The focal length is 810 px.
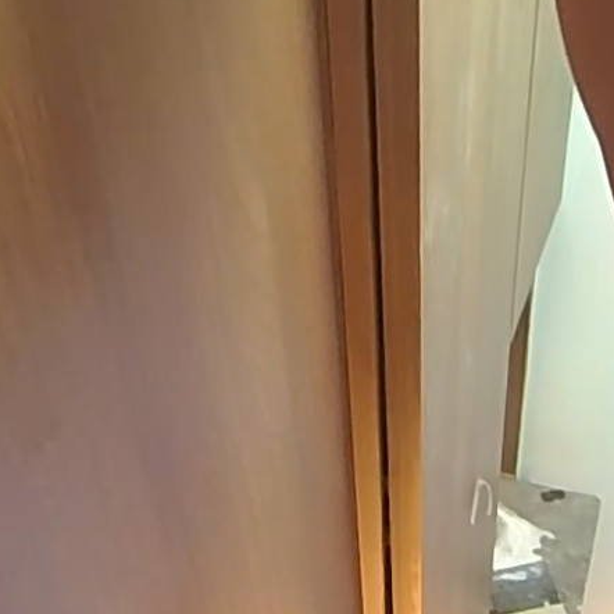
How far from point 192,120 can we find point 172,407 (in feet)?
0.288

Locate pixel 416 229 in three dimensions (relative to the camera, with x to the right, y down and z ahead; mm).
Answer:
(50, -34, 378)

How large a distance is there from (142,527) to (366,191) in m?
0.192

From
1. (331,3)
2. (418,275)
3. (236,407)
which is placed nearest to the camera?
(236,407)

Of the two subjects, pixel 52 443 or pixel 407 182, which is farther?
pixel 407 182

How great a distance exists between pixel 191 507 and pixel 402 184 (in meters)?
0.173

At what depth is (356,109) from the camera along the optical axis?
35.8 centimetres

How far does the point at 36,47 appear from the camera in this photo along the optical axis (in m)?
0.185

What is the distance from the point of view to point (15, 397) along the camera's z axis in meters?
0.187

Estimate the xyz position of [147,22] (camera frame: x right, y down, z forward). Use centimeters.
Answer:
(-4.2, -7.4, 22.7)

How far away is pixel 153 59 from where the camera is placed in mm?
231

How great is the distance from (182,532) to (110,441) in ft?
0.210

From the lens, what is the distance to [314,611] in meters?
0.435

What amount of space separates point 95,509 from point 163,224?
84 mm

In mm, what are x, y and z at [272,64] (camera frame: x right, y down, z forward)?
(-12, -84, 299)

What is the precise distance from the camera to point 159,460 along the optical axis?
252 millimetres

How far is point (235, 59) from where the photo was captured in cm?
27.3

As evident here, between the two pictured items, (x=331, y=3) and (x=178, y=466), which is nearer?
(x=178, y=466)

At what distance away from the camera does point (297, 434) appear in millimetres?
367

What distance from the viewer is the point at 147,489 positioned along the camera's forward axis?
248 mm

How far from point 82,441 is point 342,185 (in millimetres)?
200

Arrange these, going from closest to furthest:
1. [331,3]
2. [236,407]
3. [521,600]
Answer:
[236,407], [331,3], [521,600]
